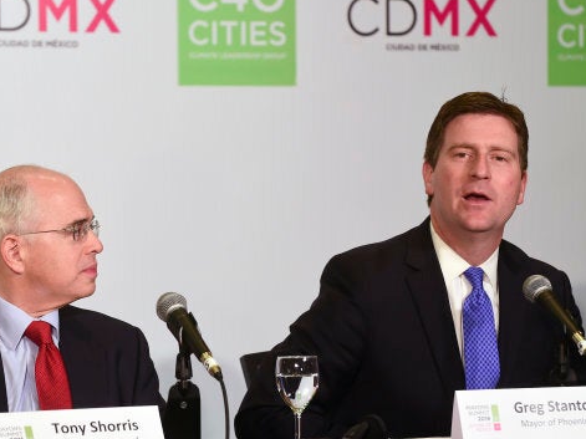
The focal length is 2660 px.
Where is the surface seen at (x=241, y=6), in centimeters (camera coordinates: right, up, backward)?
(-19, 80, -1000)

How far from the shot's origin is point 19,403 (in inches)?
259

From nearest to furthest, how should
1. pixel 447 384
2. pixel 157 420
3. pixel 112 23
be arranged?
1. pixel 157 420
2. pixel 447 384
3. pixel 112 23

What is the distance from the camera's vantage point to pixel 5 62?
381 inches

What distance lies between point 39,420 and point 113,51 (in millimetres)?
4981

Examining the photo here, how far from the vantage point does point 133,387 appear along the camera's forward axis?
22.9 ft

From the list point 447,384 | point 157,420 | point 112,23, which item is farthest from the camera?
point 112,23

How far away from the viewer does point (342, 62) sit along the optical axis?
401 inches

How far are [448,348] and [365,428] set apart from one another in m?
1.40

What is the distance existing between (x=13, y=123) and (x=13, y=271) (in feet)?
9.83

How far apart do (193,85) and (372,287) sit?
2788 mm

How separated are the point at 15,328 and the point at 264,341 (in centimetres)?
342

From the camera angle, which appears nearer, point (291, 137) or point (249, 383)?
point (249, 383)

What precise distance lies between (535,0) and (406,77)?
2.04ft

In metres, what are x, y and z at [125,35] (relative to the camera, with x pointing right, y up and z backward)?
(-0.62, 0.68, -9.83)

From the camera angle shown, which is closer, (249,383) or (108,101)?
(249,383)

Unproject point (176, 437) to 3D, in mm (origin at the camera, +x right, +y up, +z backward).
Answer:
(-242, -451, -5510)

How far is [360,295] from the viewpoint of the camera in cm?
728

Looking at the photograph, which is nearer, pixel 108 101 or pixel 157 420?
pixel 157 420

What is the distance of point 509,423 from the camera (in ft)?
18.2

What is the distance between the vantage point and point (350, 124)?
10202 mm

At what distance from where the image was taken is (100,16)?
32.1ft

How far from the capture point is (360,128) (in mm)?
10210
